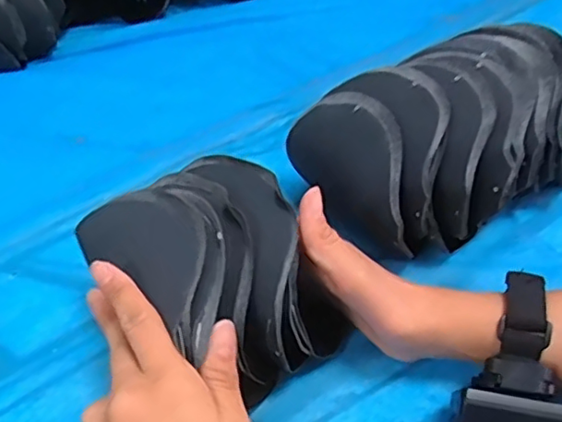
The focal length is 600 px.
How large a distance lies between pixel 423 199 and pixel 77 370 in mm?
259

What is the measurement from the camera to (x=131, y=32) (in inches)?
33.09

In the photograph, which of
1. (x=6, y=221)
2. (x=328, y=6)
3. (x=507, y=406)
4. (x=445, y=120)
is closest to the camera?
(x=507, y=406)

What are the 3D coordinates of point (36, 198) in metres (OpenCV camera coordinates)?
(-0.224, -0.008, 0.571)

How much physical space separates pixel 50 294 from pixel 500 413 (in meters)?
0.337

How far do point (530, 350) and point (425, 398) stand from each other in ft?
0.237

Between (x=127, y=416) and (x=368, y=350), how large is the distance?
16.9 cm

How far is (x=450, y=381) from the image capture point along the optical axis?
0.353 metres

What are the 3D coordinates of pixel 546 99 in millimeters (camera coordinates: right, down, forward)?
(190, -77, 428)

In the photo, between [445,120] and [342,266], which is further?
[445,120]

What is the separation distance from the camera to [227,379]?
0.290 meters

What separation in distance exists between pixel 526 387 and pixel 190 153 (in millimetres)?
401

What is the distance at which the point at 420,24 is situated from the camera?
804 mm

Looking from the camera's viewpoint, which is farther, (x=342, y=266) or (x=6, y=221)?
(x=6, y=221)

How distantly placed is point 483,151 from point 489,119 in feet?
0.074

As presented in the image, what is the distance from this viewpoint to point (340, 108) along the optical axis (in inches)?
17.97

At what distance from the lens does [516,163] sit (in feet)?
1.298

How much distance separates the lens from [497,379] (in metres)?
0.299

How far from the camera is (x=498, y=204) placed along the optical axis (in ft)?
1.337

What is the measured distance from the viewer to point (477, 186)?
0.398m

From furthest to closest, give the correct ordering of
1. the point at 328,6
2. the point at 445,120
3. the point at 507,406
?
the point at 328,6 → the point at 445,120 → the point at 507,406

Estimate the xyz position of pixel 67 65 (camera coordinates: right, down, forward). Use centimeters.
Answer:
(-25.3, -16.8, 76.4)

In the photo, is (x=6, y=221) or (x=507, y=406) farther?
(x=6, y=221)
